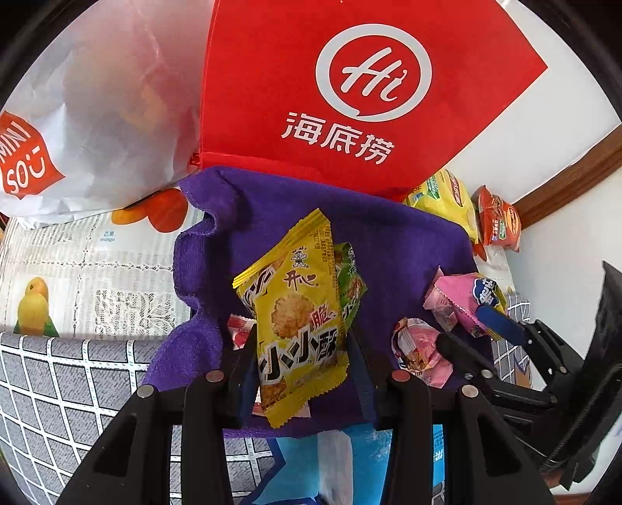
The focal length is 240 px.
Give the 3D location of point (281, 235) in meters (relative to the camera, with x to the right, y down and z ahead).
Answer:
(-0.023, -0.032, 0.220)

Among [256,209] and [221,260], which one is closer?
[221,260]

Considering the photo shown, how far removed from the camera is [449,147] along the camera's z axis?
0.17m

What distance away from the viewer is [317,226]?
106 mm

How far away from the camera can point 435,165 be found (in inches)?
7.72

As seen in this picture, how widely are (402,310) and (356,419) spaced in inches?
5.09

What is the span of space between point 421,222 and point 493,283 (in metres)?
0.12

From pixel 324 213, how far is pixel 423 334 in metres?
0.15

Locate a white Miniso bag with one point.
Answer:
(97, 117)

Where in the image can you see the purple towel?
(272, 210)

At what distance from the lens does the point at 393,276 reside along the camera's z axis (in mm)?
248

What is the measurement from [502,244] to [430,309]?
0.33 m

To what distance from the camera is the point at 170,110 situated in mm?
142

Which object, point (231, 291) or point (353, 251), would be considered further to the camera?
point (353, 251)

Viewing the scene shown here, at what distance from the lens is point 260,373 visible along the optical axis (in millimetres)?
87

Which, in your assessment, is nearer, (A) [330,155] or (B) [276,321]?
(B) [276,321]

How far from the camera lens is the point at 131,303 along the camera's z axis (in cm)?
15.5

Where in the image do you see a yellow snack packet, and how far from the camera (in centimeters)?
(299,319), 9.5 centimeters

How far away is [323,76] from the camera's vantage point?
0.396ft

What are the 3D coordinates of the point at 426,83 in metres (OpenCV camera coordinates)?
(0.086, -0.135, 0.117)
